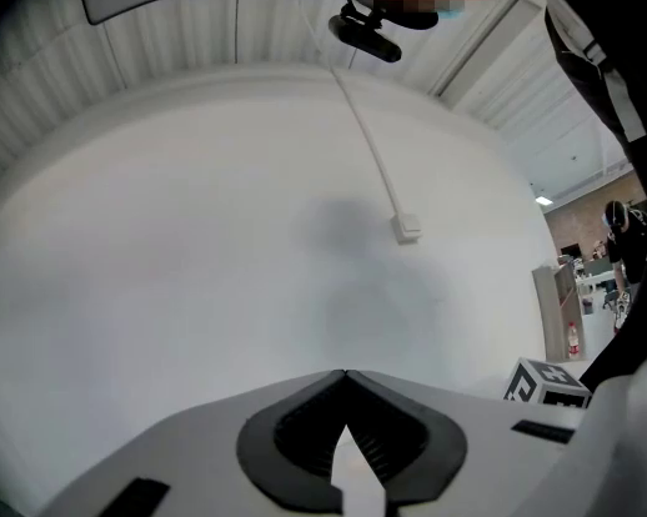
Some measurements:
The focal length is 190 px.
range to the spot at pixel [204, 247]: 46 cm
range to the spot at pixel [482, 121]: 129 cm
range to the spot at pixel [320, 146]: 64 cm
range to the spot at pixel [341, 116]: 73 cm
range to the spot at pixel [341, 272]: 51 cm
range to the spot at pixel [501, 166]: 103 cm
